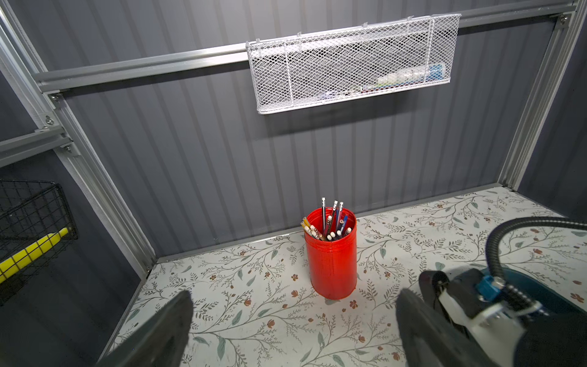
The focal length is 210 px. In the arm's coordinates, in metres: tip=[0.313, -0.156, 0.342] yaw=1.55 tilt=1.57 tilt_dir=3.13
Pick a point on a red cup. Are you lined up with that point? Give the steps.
Red cup: at (332, 267)
Spot straight below the gripper: below the picture
Error right in the picture ~ 0.045 m
Error up in the picture ~ 0.222 m
Picture right, in the arm's axes = (cos(yaw), sin(yaw)) = (cos(1.55), sin(1.55)) = (0.021, 1.000)
Picture up, in the arm's axes = (-sin(yaw), cos(yaw)) = (-1.000, 0.021)
Move = error right * picture right + error up * picture up = 0.045 * (0.021, 1.000) + 0.222 * (-1.000, 0.021) = (-0.221, 0.050) m
Target = tip + move = (0.313, -0.156) + (-0.221, 0.050) = (0.092, -0.106) m
Length of the move = sqrt((-0.221)**2 + 0.050**2) = 0.227 m
Lined up (within 0.02 m)? 0.227 >= 0.02, so no
